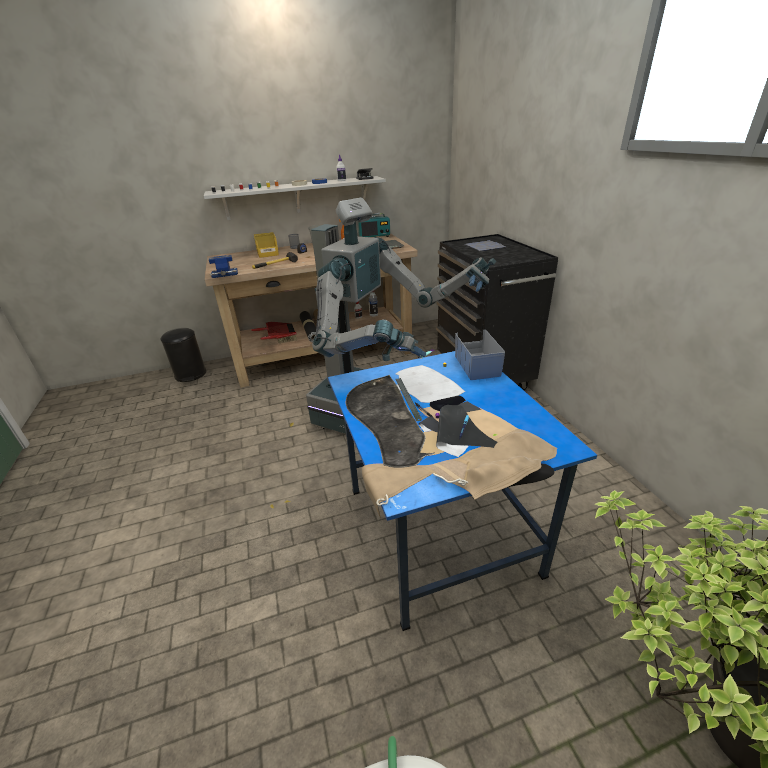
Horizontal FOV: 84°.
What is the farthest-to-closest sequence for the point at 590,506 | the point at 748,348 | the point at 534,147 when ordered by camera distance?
the point at 534,147 → the point at 590,506 → the point at 748,348

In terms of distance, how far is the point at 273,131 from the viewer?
2.994 m

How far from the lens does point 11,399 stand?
2.908 meters

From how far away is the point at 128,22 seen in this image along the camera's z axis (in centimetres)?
250.1

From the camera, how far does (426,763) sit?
0.871 meters

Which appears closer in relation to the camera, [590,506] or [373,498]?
[373,498]

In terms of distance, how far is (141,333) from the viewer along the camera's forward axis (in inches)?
133.51

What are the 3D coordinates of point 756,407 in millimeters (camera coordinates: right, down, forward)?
(1437, 91, 1625)

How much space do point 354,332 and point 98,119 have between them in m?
2.434

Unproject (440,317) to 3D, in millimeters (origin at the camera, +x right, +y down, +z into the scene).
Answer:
(428, -503, 3188)

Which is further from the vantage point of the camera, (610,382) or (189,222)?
(189,222)

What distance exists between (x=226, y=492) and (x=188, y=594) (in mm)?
593

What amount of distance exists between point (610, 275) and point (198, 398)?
2.827 meters

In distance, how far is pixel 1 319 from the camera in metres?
2.987

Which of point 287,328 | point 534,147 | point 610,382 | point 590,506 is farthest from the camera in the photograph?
point 287,328

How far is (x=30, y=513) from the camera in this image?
7.464 ft

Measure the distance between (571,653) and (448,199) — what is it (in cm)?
331.9

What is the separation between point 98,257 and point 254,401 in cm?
152.3

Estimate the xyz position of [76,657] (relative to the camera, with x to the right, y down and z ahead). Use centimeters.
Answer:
(-119.4, 106.2, 163.5)

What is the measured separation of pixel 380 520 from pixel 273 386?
156.3 cm

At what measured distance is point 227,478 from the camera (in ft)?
7.972

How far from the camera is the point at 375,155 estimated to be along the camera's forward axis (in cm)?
328.0

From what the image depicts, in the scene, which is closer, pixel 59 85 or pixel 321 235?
pixel 321 235
